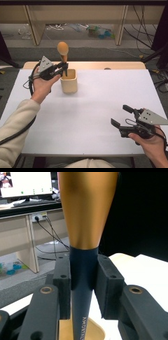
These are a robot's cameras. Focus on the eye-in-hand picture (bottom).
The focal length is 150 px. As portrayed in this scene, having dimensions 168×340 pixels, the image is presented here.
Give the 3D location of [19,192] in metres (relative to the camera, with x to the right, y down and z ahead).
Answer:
(-0.714, -0.699, 1.608)

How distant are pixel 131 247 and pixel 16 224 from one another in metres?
1.054

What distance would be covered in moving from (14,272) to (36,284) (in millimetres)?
401

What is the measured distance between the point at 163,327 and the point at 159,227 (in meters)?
1.092

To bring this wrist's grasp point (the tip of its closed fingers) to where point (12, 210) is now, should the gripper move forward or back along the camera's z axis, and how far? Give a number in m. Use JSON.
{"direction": "forward", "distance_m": 0.769}

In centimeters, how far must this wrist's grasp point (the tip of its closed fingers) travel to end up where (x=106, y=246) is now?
133.1

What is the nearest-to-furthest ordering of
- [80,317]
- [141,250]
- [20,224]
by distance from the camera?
[80,317] < [141,250] < [20,224]

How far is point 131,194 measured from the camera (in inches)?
42.86

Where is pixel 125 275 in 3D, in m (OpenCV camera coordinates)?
(0.124, 0.058, 0.474)

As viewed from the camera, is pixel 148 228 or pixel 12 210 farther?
pixel 148 228

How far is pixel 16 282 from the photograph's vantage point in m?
1.599

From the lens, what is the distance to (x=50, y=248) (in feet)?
7.566

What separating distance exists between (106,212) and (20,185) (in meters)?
1.827

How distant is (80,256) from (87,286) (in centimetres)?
2.2

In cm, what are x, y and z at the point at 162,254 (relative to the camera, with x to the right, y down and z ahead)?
(52.0, -1.2, 106.3)

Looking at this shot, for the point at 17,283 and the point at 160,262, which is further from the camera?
the point at 17,283

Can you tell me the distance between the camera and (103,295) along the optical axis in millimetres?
80

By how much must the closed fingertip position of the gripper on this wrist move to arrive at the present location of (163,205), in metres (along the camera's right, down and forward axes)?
(0.477, -0.313, 0.847)

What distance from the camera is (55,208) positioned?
3.602 ft

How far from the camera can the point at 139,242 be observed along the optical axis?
116.0 cm

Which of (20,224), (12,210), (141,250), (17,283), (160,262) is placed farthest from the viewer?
(17,283)

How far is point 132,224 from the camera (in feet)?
3.784

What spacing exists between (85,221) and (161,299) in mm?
379

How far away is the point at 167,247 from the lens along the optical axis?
1.023 meters

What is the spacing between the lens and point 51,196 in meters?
1.816

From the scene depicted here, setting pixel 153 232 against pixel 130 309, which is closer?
pixel 130 309

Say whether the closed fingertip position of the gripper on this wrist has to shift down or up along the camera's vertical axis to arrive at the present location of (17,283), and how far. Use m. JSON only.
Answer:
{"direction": "down", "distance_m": 0.286}
